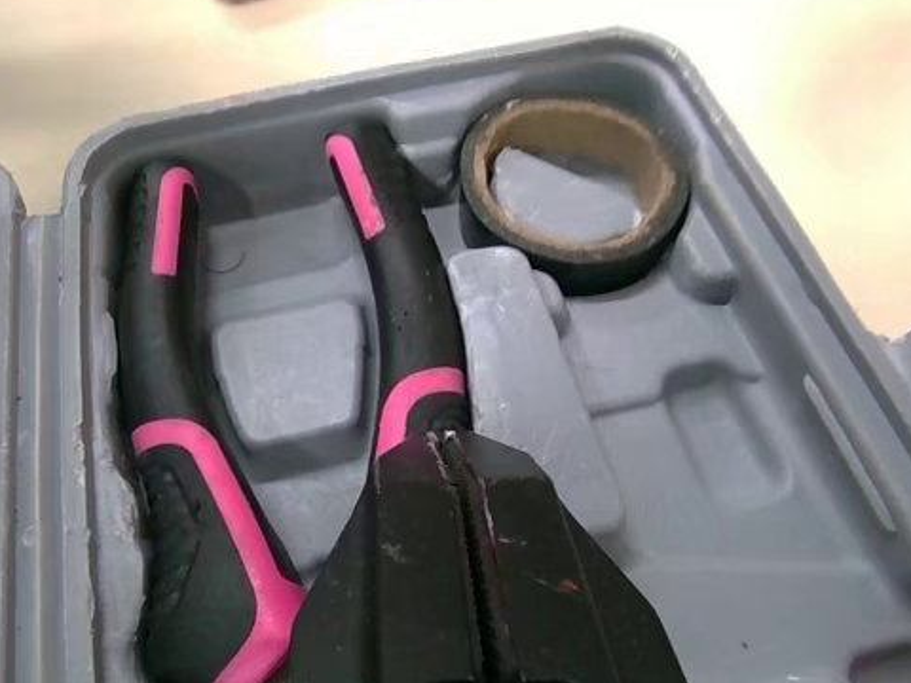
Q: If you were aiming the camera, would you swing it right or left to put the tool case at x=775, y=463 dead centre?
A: right
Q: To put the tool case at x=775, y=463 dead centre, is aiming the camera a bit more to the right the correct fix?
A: yes
